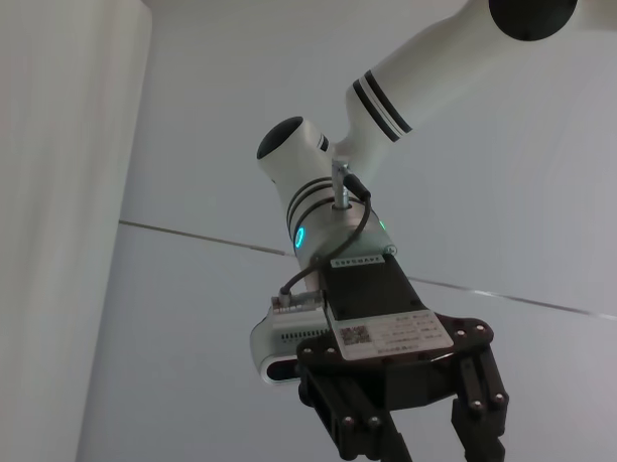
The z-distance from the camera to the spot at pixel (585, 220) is 811 millimetres.
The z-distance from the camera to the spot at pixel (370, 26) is 720 millimetres.
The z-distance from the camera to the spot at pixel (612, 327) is 843 millimetres.
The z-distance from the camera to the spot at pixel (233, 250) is 776 millimetres.
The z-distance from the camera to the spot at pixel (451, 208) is 787 millimetres.
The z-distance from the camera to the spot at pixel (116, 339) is 789 millimetres.
